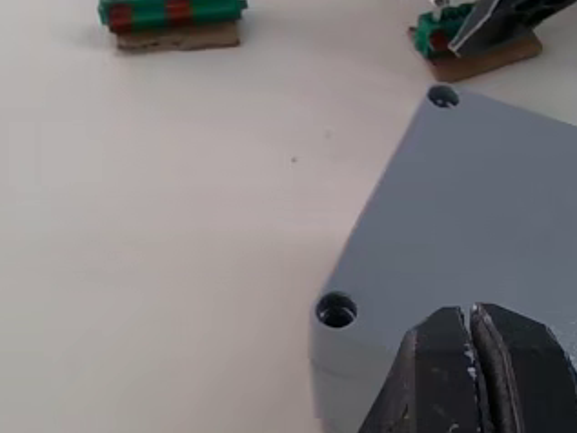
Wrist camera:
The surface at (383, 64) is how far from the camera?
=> 253 millimetres.
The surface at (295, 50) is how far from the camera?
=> 259 millimetres.
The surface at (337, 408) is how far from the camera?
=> 153 millimetres.
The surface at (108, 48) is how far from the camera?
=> 262 millimetres.
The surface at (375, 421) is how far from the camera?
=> 71 millimetres.
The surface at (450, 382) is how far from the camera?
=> 70 millimetres.
